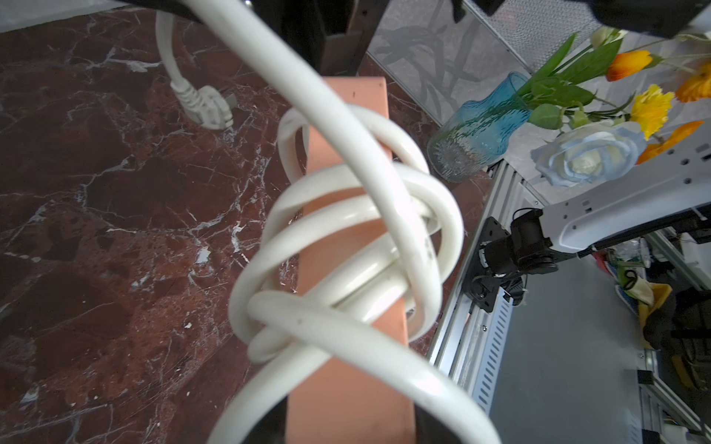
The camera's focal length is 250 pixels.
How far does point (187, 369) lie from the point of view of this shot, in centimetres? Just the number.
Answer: 27.2
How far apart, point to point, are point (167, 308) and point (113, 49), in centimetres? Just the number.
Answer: 37.1
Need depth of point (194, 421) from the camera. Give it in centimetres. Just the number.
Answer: 25.9
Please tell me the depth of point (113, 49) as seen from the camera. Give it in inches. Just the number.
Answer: 14.4
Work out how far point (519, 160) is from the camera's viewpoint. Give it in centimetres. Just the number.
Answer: 67.7
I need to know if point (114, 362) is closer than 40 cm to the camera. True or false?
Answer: true
